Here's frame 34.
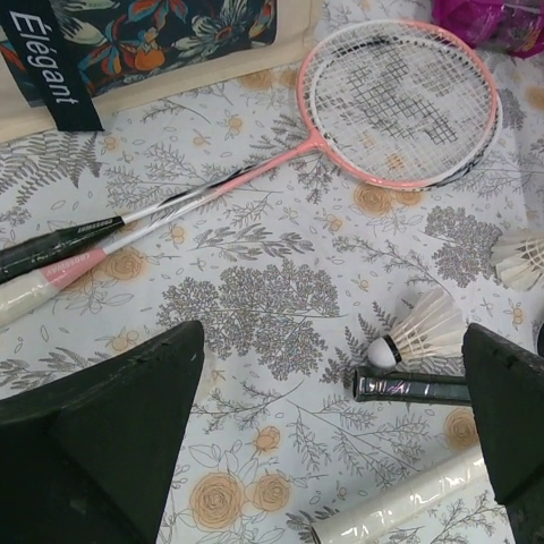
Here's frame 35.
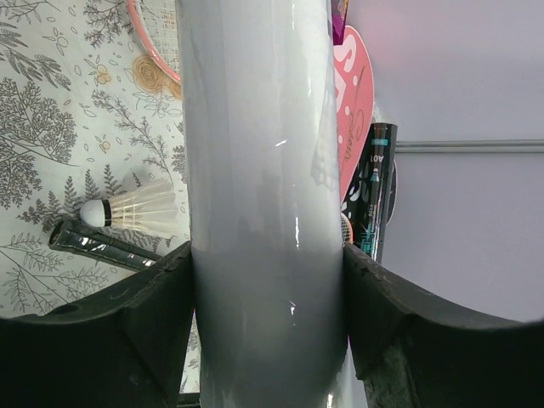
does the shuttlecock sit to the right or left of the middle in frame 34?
right
